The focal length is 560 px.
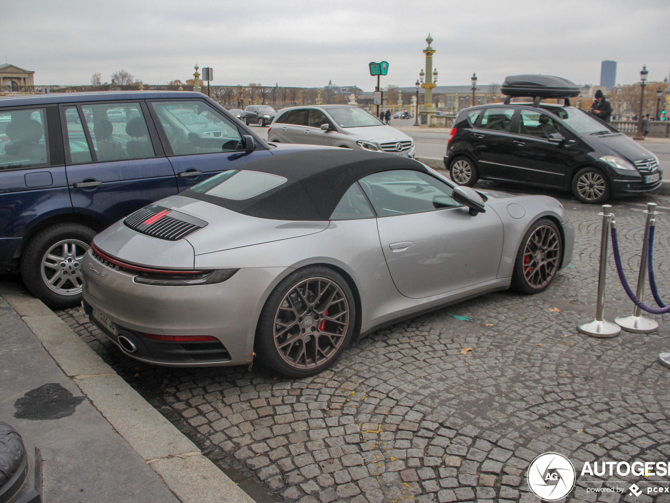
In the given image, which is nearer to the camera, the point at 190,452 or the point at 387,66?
the point at 190,452

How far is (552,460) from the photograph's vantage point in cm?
275

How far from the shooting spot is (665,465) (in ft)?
8.92

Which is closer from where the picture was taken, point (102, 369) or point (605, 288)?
point (102, 369)

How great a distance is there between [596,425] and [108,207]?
415cm

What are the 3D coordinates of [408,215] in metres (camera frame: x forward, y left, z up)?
(4.15, -0.54, 0.26)

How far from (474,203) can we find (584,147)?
6435 mm

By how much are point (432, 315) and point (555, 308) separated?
110 centimetres

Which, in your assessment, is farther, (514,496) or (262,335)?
(262,335)

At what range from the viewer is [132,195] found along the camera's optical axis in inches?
200

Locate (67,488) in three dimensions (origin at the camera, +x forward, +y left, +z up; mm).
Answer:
(2339, 1127, -997)

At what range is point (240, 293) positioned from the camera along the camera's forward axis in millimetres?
3168

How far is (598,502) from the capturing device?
2461 millimetres

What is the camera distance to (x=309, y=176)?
3.87 m

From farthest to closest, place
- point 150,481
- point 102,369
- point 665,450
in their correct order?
point 102,369
point 665,450
point 150,481

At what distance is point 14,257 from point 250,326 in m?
2.58

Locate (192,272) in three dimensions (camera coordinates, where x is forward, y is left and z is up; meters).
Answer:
(3.13, 0.80, -0.12)

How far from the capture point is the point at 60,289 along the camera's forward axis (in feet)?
16.1

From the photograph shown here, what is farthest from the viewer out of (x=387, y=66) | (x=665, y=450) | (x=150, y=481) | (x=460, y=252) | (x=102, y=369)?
(x=387, y=66)

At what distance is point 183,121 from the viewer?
556 cm

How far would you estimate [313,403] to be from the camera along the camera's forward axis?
331 cm

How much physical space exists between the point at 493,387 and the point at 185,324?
6.22ft

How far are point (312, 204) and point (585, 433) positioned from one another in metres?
2.09
